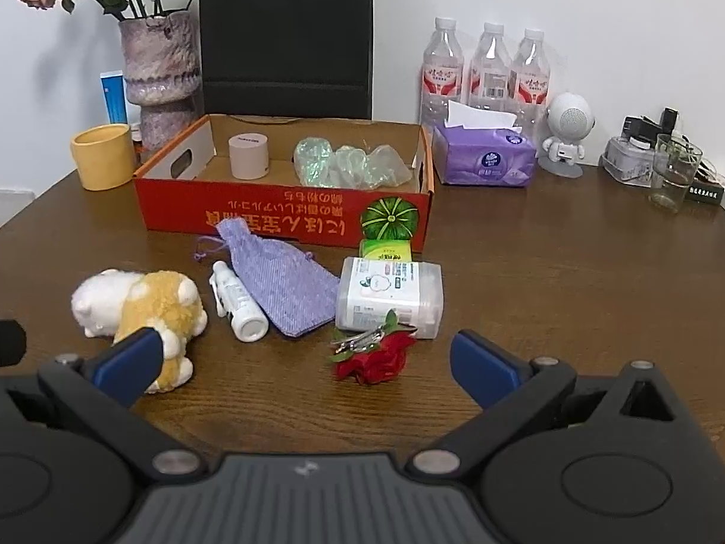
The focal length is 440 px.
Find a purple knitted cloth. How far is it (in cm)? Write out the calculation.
Position in the image: (296, 293)
Opposite edges: (224, 242), (330, 320)
Span in pixels = √((330 - 224)² + (320 - 242)²) = 132 px
Actual span ≈ 11.8 cm
Depth = focal length · actual span / span in pixels = 440 · 11.8 / 132 = 39.3 cm
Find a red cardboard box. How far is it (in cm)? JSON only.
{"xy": [187, 188], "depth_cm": 46.0}
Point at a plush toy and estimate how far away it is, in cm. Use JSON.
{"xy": [114, 302], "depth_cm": 32.0}
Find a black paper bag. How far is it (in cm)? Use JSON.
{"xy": [286, 25], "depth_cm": 56.9}
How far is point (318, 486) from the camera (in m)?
0.051
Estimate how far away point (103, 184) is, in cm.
60.4
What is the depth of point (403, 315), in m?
0.326
